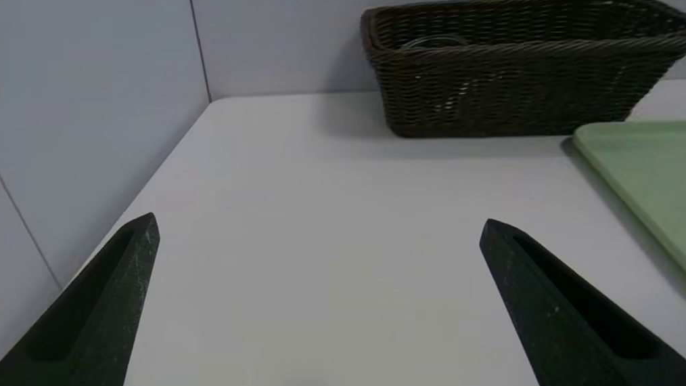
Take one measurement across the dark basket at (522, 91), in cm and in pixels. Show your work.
Real size ≈ 26.1 cm
Opposite edges: (373, 69), (675, 61)
Size in pixels = √((675 - 373)² + (69 - 61)²) = 302 px
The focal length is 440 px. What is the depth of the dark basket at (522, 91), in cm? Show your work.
Distance from the camera = focal length × real size / size in pixels = 440 × 26.1 / 302 = 38.0 cm
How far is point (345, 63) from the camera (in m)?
0.59
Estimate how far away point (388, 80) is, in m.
0.42
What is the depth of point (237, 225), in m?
0.37
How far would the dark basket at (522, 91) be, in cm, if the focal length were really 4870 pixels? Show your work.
Distance from the camera = focal length × real size / size in pixels = 4870 × 26.1 / 302 = 420.9 cm
